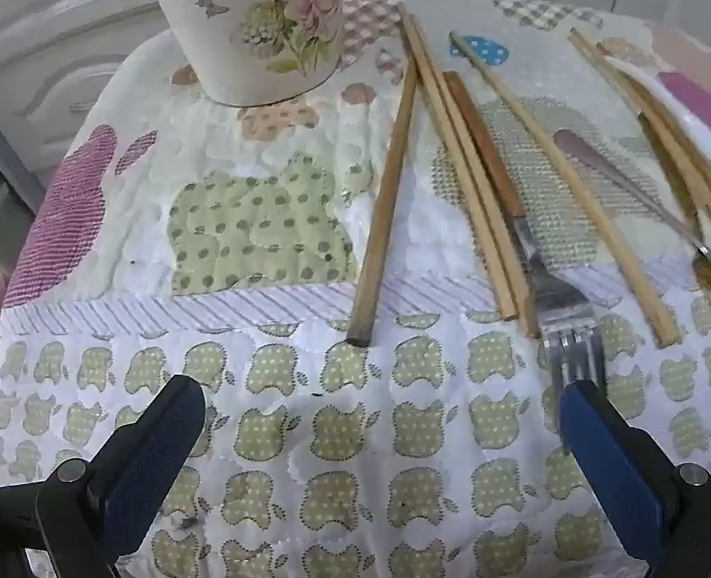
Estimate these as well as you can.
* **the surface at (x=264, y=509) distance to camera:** 12.0 cm.
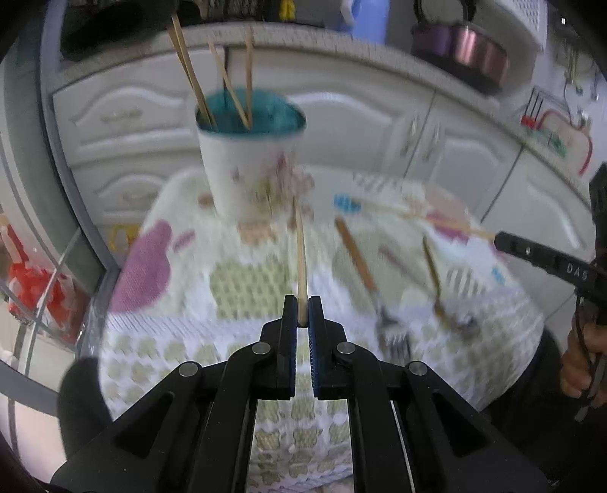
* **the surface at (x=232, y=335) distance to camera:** 17.7 cm.
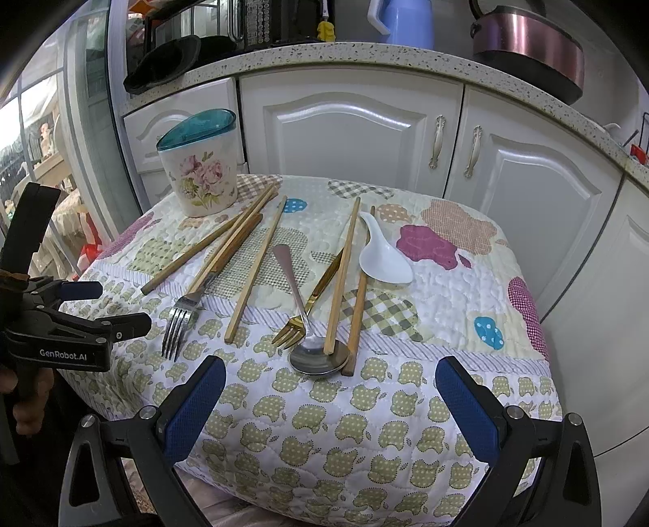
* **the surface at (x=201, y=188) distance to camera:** 28.7 cm.
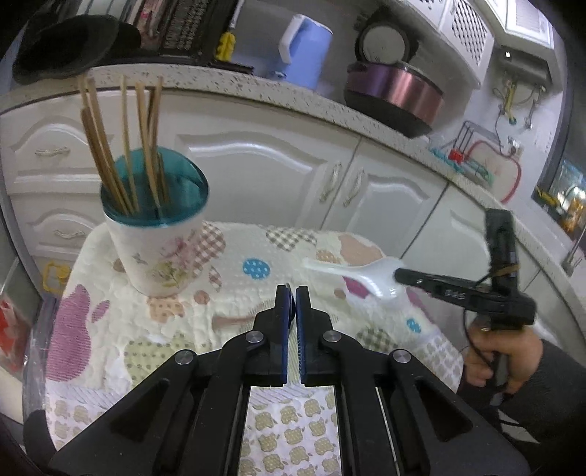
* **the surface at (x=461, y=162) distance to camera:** 76.2 cm.
